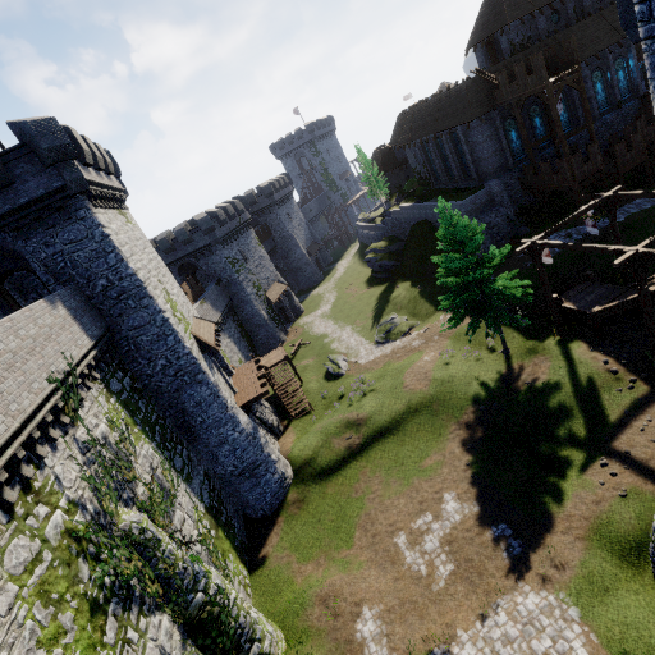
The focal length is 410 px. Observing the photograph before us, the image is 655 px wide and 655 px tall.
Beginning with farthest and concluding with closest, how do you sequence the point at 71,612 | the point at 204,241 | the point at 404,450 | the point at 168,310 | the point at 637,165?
the point at 204,241, the point at 637,165, the point at 404,450, the point at 168,310, the point at 71,612

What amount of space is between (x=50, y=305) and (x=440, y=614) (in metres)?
19.2

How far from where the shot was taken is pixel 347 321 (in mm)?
46560

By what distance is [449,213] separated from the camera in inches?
888

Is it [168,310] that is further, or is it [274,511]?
[274,511]

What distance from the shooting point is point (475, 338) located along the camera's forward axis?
29.8 m

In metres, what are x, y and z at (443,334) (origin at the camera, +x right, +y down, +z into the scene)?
(9.62, 0.51, 33.23)

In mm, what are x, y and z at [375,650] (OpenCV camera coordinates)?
(1816, 11749, 15503)

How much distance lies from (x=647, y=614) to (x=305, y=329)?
41.3m

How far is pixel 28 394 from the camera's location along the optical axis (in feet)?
41.6

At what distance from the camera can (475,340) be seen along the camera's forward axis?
97.0ft

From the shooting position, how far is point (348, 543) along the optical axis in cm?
2096

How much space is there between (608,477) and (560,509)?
7.72 feet

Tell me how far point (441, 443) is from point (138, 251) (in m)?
20.8

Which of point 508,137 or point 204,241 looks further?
point 204,241

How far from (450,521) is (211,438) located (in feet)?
43.8

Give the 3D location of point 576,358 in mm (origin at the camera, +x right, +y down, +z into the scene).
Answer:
(14101, 1735, 22372)

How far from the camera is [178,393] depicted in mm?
23216

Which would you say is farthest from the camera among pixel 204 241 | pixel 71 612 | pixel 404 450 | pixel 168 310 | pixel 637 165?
pixel 204 241

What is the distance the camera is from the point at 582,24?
36950 mm

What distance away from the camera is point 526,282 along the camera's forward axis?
2323 cm

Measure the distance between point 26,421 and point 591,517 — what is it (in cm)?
1944

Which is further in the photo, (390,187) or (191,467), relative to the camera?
(390,187)
